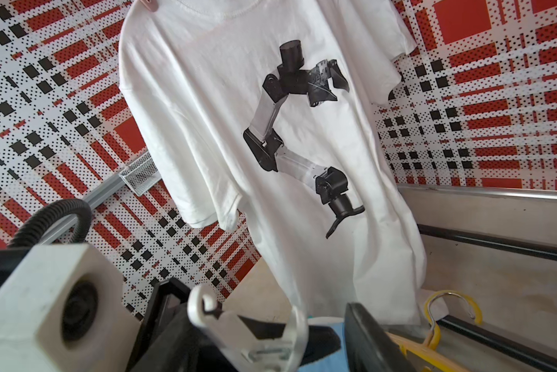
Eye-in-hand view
(1) How far is it from the fingertips to the white t-shirt at (255, 112)? I need it in metres. Roughly is fine. Just the number.
Solution: 0.34
